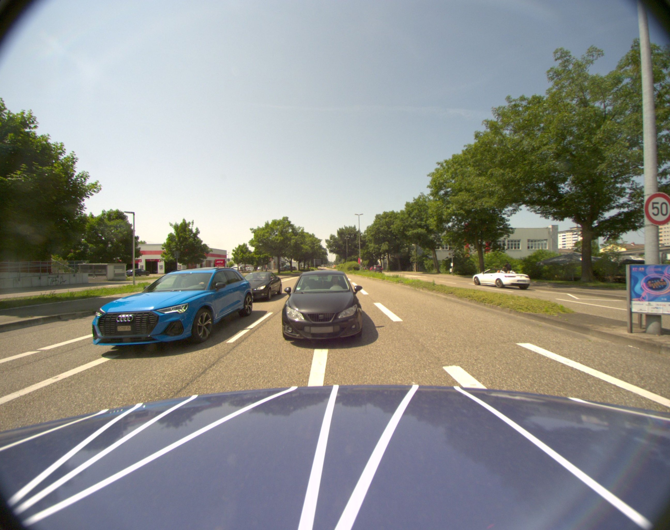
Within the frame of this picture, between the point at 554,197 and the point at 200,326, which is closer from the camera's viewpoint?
the point at 200,326

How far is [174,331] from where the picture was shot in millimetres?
4259

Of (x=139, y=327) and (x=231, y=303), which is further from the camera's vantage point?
(x=231, y=303)

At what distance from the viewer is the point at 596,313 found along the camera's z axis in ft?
25.9

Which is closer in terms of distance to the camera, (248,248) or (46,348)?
(46,348)

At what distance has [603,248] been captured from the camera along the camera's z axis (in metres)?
71.9

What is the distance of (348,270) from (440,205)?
2420 centimetres

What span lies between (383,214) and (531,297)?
54.2 meters

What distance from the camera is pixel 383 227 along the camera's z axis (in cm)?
5876

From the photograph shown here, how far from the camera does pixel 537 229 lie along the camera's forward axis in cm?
6983

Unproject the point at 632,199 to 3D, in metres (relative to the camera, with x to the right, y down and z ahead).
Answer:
(17.11, -3.94, 13.59)

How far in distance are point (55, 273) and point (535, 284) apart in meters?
40.1

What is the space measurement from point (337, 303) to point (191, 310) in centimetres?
297

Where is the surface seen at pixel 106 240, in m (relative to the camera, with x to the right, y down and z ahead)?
(-28.55, -3.35, 29.18)

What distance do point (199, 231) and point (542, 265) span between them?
44.0 m

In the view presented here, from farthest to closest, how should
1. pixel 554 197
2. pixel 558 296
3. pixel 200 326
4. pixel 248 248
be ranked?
pixel 248 248
pixel 554 197
pixel 558 296
pixel 200 326

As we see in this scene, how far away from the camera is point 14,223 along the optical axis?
8.86 meters

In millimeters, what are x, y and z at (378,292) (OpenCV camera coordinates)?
(2510, 1471, 13953)

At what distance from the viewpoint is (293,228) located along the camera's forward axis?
43813mm

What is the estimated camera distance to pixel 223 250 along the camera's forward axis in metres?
75.2

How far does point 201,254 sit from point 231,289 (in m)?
32.6

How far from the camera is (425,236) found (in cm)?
3827

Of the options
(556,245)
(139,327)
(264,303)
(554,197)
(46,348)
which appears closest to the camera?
(139,327)
